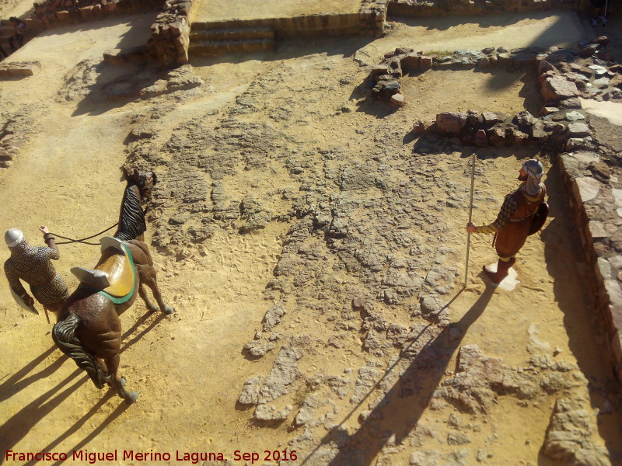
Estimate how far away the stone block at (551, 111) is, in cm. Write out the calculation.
Endpoints: (540, 112), (559, 110)
Real size ≈ 33.9 cm
Apparent size = √((559 - 540)² + (112 - 110)²) = 19 px
Focal length ≈ 440 px
Distance = focal length · real size / apparent size = 440 · 33.9 / 19 = 785.1 cm
